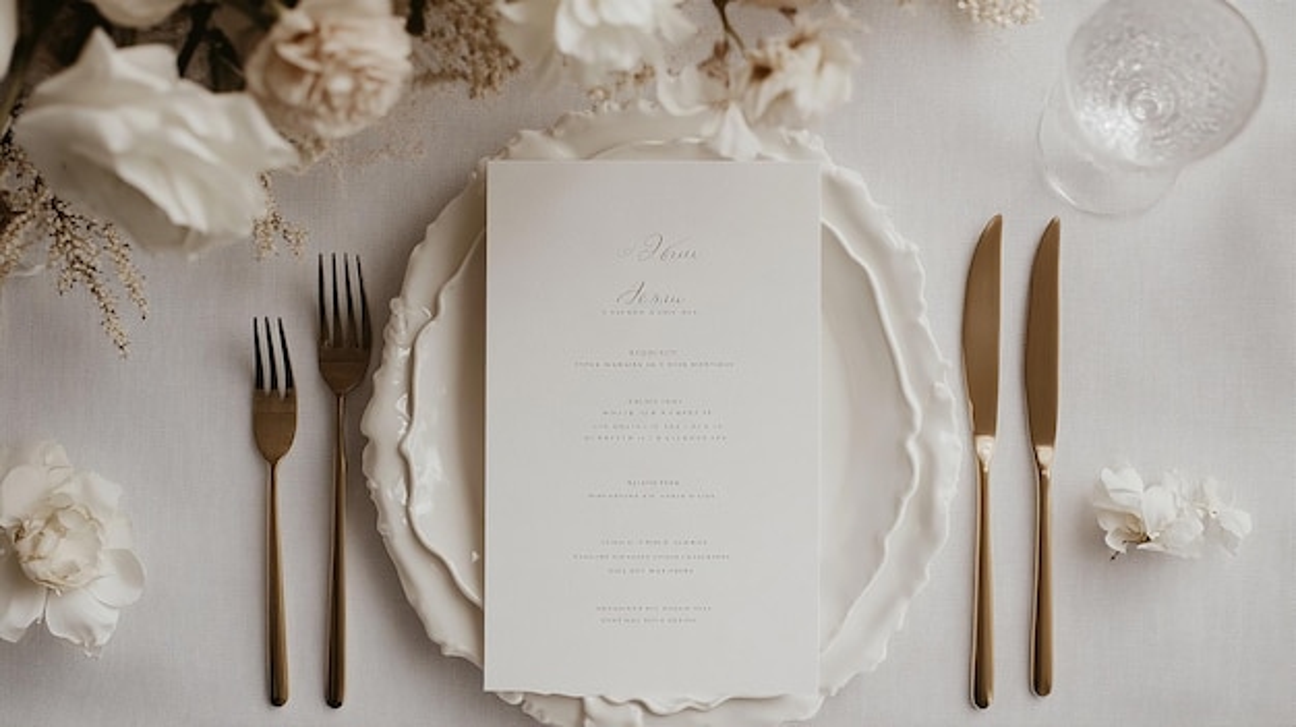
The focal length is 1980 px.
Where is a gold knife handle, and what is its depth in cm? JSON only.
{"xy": [982, 587], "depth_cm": 93.9}
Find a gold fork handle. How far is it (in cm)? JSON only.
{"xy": [338, 570], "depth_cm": 93.9}
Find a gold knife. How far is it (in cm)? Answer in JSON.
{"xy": [984, 435], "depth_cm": 93.6}
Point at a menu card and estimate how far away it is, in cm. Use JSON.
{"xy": [653, 427], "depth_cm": 92.3}
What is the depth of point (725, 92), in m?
0.76
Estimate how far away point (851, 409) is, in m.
0.94
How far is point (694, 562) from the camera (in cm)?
92.5
